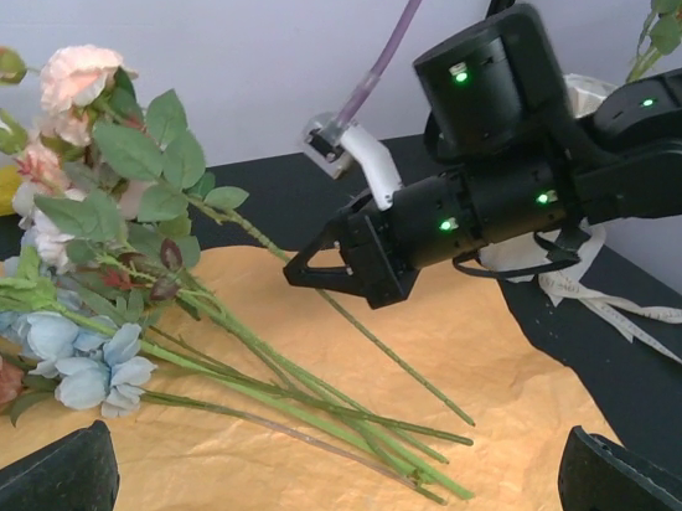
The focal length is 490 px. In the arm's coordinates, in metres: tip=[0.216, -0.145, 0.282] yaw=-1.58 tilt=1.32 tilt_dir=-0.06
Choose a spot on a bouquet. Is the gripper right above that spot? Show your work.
Bouquet: pixel (66, 336)
Going straight down, the gripper lands: below the image
Offset right in the image ~ -0.179 m
Offset up in the image ~ 0.213 m
Image right, in the arm's axes = (cos(yaw), sin(yaw)) = (cos(-1.58), sin(-1.58)) = (-0.009, -1.000)
Image up, in the arm's axes = (-sin(yaw), cos(yaw)) = (1.000, -0.009)
Move = offset right * image right + offset up * image up = -0.179 * (-0.009, -1.000) + 0.213 * (1.000, -0.009) = (0.215, 0.177) m
New position = tip + move = (0.216, -0.145) + (0.215, 0.177) = (0.431, 0.032) m
Length of the move = sqrt(0.215**2 + 0.177**2) = 0.278 m
Lined up (within 0.02 m)? 0.278 >= 0.02, so no
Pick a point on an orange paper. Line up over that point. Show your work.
Orange paper: pixel (226, 500)
Going straight down, the gripper lands: below the image
Offset right in the image ~ -0.037 m
Offset up in the image ~ 0.122 m
Image right, in the arm's axes = (cos(yaw), sin(yaw)) = (cos(-1.58), sin(-1.58)) = (-0.009, -1.000)
Image up, in the arm's axes = (-sin(yaw), cos(yaw)) = (1.000, -0.009)
Move = offset right * image right + offset up * image up = -0.037 * (-0.009, -1.000) + 0.122 * (1.000, -0.009) = (0.122, 0.036) m
New position = tip + move = (0.216, -0.145) + (0.122, 0.036) = (0.338, -0.109) m
Length of the move = sqrt(0.122**2 + 0.036**2) = 0.127 m
Lined up before the move (within 0.02 m)? 0.127 >= 0.02, so no
